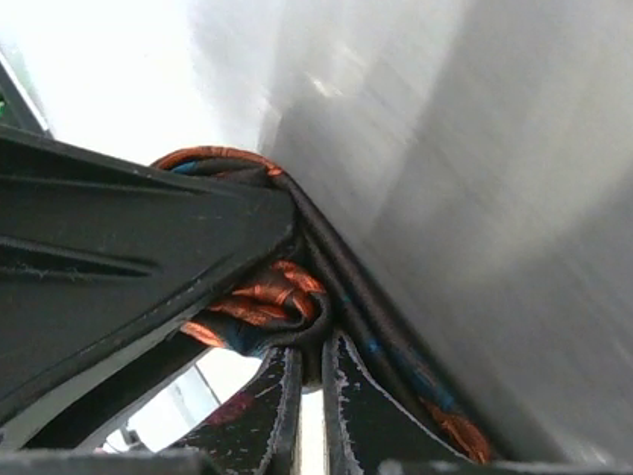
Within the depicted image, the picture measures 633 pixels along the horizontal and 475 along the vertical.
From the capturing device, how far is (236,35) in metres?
0.137

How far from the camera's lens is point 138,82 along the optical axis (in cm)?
20.9

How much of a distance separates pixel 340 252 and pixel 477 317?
3.7cm

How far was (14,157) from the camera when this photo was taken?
0.404ft

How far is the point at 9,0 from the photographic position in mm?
333

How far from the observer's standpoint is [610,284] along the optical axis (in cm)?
8.0

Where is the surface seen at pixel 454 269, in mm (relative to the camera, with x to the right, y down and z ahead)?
(25, 6, 107)

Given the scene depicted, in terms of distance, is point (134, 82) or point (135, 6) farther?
point (134, 82)

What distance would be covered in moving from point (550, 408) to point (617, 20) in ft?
0.214

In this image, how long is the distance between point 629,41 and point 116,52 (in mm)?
189

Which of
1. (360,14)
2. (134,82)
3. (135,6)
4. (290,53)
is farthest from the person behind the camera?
(134,82)

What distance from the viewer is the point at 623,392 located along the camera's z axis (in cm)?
8.5

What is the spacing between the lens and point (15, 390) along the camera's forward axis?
101mm

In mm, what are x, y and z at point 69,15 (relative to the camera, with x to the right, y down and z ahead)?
(-101, -91, 247)

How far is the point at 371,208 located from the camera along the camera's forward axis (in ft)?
0.397

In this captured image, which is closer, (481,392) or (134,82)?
(481,392)

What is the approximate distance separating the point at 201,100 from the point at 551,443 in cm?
12.5

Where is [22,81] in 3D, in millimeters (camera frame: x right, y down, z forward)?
(-204, -108, 419)

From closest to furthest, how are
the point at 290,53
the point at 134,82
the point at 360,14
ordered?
the point at 360,14 < the point at 290,53 < the point at 134,82

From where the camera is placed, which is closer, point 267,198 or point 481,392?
point 481,392

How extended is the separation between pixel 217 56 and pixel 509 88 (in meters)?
0.089

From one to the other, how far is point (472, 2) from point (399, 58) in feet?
0.059

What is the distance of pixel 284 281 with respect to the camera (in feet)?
0.439
